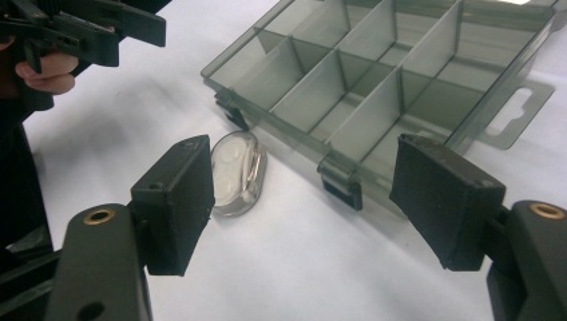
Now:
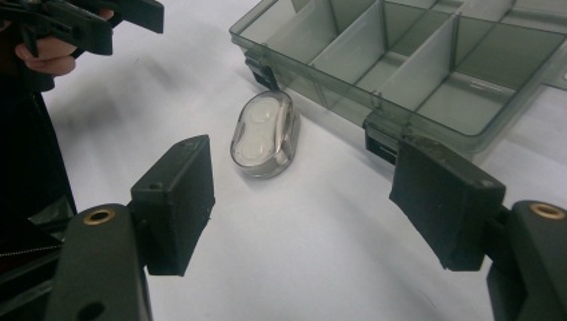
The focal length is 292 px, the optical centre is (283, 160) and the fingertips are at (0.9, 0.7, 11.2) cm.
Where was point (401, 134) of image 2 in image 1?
[350, 180]
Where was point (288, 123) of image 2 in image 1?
[252, 164]
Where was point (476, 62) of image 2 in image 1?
[421, 106]
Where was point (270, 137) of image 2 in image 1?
[237, 177]
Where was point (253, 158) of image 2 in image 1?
[221, 198]
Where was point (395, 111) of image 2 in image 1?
[342, 160]
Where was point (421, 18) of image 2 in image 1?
[372, 66]
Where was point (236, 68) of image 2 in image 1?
[210, 105]
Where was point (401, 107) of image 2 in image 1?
[347, 157]
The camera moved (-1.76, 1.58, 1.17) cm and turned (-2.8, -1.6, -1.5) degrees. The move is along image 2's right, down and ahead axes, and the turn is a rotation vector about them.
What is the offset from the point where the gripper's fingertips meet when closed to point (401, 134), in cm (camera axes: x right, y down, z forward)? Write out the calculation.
Match in image 1: (350, 180)
Lens distortion: small
Without the rotation = (350, 180) rotated by (2.8, 1.6, 1.5) degrees = (358, 168)
Disparity in x = 358 - 401 = -43 px
Pixels from centre = 358 - 283 = 75 px
Depth = (focal length · move right - pixels from centre · move ahead) / disparity = (292 · (-1.76) - 75 · 1.17) / (-43) = (-513.92 - 87.75) / (-43) = -601.67 / (-43) = 14.0 cm
Right of the camera = (x - centre x) · depth / focal length = (401 - 283) · 14.0 / 292 = 5.7 cm
Down from the camera = (y - centre y) · depth / focal length = (134 - 160) · 14.0 / 292 = -1.2 cm
Offset = (right, down, depth) - fingertips = (5.7, -1.2, 14.0) - (0.9, 0.7, 11.2) = (4.8, -1.9, 2.8) cm
Between the fingers? no
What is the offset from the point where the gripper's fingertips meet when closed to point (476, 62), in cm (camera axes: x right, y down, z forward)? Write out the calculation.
Match in image 1: (421, 106)
Lens distortion: small
Without the rotation = (421, 106) rotated by (2.8, 1.6, 1.5) degrees = (434, 94)
Disparity in x = 434 - 476 = -42 px
Pixels from centre = 434 - 283 = 151 px
Depth = (focal length · move right - pixels from centre · move ahead) / disparity = (292 · (-1.76) - 151 · 1.17) / (-42) = (-513.92 - 176.67) / (-42) = -690.59 / (-42) = 16.4 cm
Right of the camera ≈ 11.0 cm
Down from the camera ≈ -5.6 cm
Offset = (right, down, depth) - fingertips = (11.0, -5.6, 16.4) - (0.9, 0.7, 11.2) = (10.1, -6.3, 5.2) cm
Between the fingers? no
